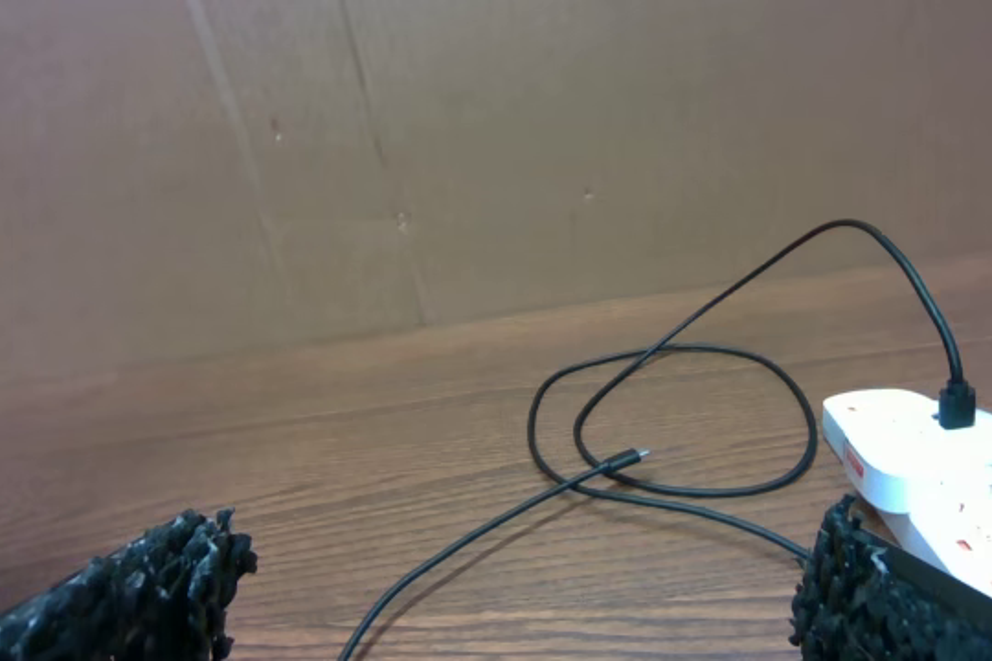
Advance the TCP 0.13 m along its approach direction: would it remain short of the connector located at x=956, y=403? Reply YES or NO.
YES.
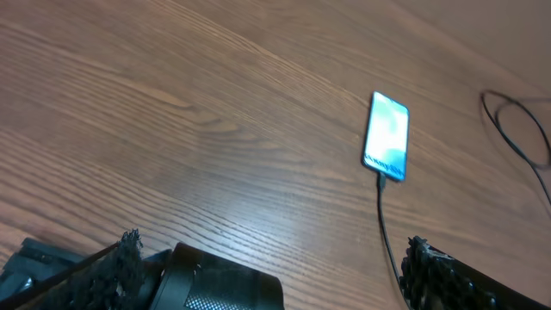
Advance the TCP 0.2 m along its approach direction: would it remain short of the phone? Reply YES or NO.
YES.
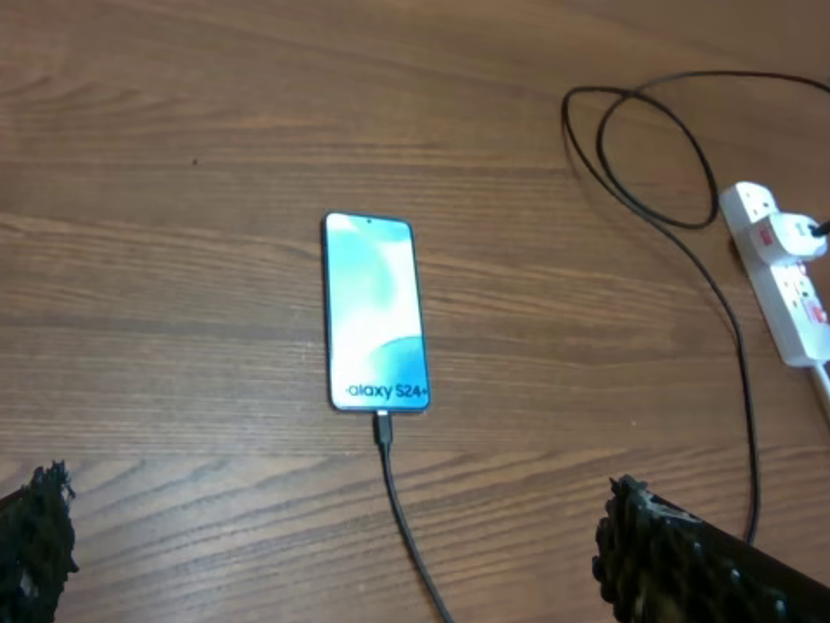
Advance the TCP 0.6 m along its approach direction: would it remain short of the phone? Reply YES or NO.
NO.
